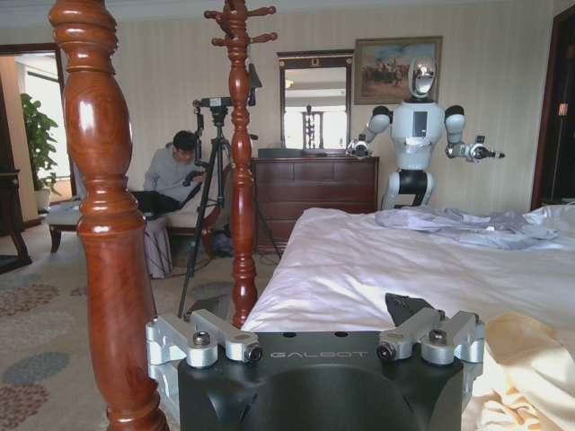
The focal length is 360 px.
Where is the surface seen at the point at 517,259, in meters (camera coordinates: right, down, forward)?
(0.635, 0.110, 0.977)

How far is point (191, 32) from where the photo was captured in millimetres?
3557

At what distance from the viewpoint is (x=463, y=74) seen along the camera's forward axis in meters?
3.36

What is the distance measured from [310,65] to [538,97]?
2.18 metres

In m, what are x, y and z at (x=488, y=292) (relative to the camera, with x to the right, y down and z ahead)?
(0.419, 0.152, 0.742)

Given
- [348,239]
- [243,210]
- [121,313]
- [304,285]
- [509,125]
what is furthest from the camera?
[509,125]

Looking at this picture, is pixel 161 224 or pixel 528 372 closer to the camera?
pixel 528 372

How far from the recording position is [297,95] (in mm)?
3506

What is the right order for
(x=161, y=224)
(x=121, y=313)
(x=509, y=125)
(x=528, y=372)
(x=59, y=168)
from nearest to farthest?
(x=528, y=372), (x=121, y=313), (x=161, y=224), (x=509, y=125), (x=59, y=168)

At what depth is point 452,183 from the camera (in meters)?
3.56

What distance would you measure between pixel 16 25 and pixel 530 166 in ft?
17.89

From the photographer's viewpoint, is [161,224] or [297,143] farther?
[297,143]

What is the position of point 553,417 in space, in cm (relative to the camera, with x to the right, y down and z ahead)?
(24.8, 18.5, 33.1)

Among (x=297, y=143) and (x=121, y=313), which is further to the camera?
(x=297, y=143)

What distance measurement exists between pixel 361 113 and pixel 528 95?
5.126 ft

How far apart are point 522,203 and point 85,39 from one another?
4007 millimetres

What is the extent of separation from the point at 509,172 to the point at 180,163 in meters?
3.17

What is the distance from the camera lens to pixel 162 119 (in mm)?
3754

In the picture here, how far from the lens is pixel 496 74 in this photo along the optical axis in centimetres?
332.5

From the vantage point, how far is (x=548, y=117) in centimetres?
324.0

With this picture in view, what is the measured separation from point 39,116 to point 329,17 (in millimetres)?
4213

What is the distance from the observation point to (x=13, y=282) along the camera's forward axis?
2.57m

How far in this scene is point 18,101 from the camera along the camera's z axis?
4276 mm
